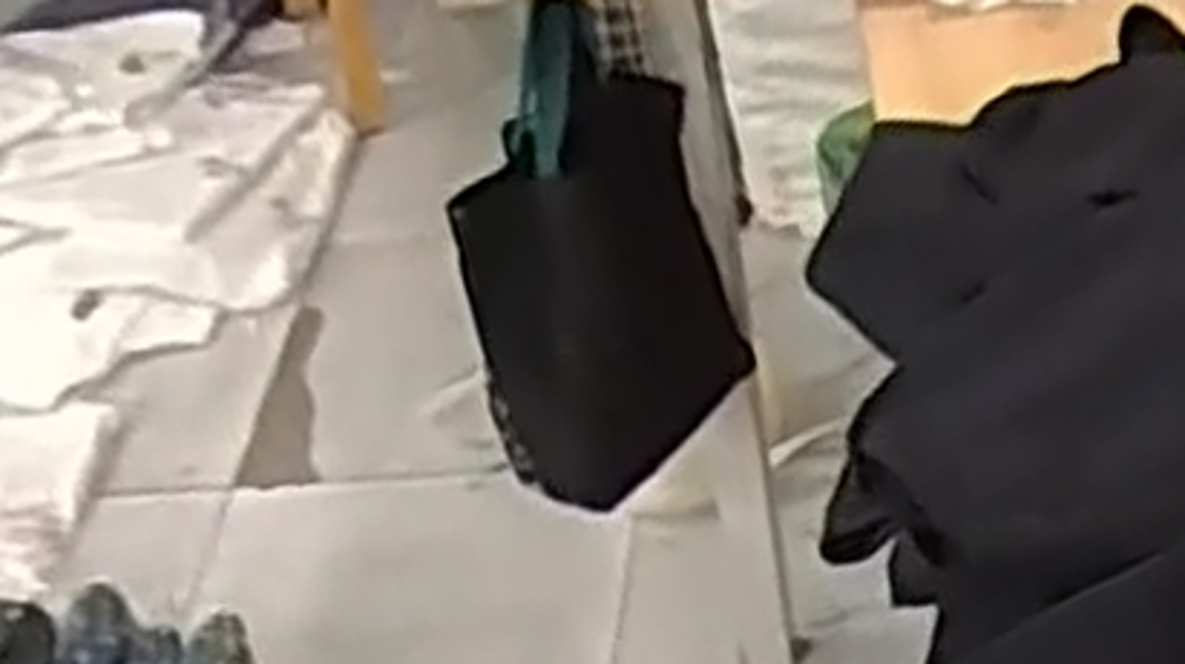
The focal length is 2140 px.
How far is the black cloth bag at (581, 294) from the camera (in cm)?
142.8
